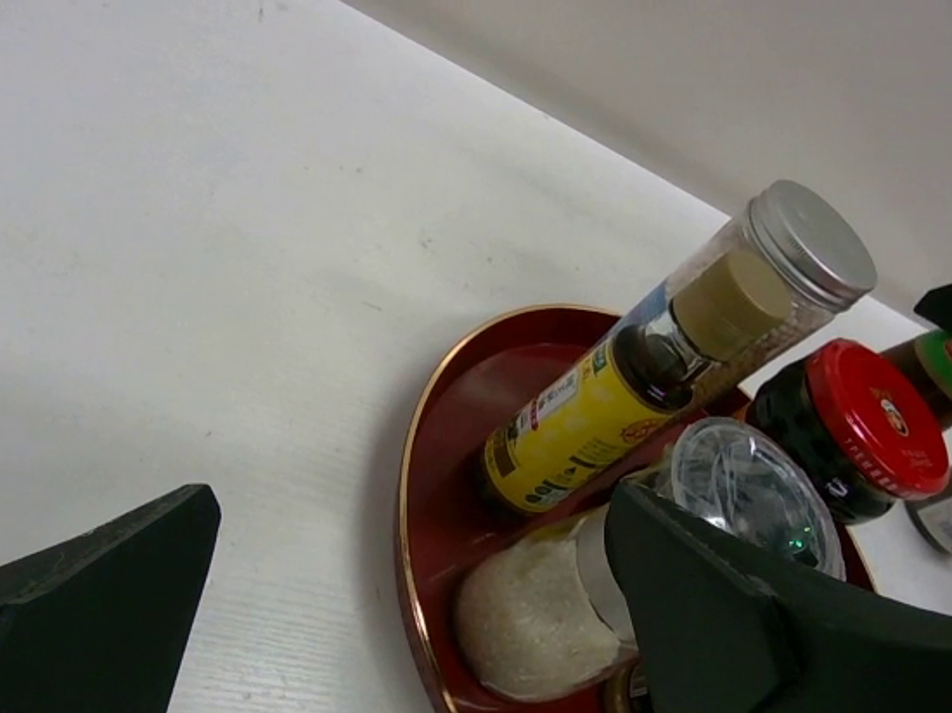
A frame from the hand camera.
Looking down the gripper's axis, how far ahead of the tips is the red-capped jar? ~6.9 cm
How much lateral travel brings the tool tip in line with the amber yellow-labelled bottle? 7.4 cm right
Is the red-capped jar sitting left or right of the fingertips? Right
